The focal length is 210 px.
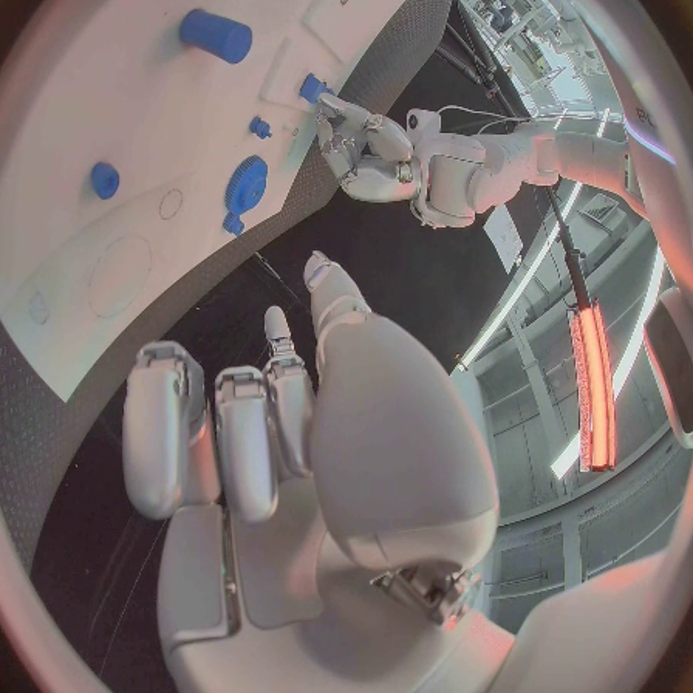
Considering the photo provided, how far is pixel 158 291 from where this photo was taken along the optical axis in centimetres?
16.5

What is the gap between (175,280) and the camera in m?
0.19

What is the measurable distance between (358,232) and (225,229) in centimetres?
88.3

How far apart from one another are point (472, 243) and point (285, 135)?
1126 mm

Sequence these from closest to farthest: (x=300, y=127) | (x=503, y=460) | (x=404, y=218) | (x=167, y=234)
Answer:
1. (x=167, y=234)
2. (x=300, y=127)
3. (x=404, y=218)
4. (x=503, y=460)

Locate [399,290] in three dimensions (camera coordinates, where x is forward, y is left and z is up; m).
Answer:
(1.074, -0.283, 0.239)

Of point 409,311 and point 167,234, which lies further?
point 409,311

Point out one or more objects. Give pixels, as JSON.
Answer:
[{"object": "board", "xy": [67, 308]}]

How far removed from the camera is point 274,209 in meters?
0.35

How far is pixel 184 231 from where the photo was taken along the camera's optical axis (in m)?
0.16

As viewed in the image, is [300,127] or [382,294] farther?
[382,294]

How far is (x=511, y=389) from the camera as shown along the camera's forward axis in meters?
2.68

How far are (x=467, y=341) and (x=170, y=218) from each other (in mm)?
1317

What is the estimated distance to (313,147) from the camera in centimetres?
30.8

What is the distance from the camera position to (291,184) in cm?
34.0

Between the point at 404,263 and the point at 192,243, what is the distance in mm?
1012

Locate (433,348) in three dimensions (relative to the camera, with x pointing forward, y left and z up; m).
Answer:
(1.123, -0.492, -0.010)

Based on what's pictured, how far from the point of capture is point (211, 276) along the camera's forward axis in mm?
272
